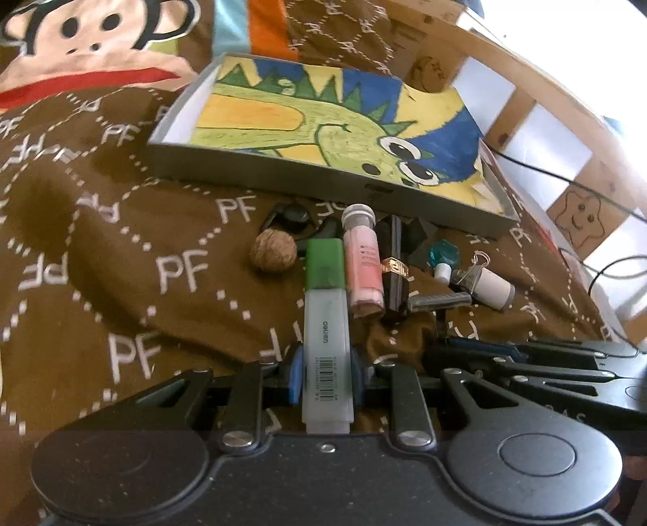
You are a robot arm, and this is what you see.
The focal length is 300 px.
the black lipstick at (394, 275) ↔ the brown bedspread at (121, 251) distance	165 mm
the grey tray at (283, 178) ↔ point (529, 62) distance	562 mm
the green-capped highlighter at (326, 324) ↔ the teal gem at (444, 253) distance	152 mm
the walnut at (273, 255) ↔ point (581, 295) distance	362 mm
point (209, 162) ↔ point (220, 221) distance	48 mm
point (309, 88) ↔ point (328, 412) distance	391 mm
